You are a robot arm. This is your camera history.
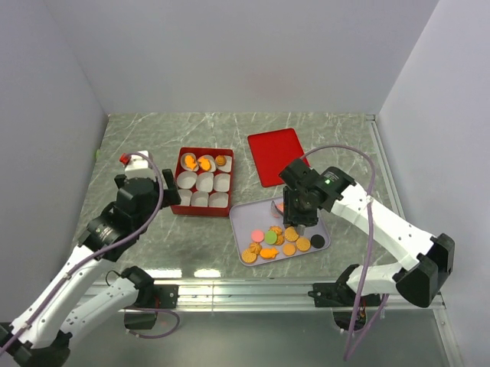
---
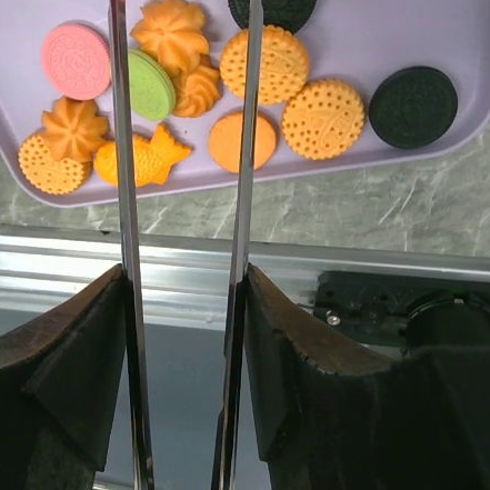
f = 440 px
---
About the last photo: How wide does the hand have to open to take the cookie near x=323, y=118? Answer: 4.8 cm.
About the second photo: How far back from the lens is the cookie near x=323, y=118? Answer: 25.5 cm.
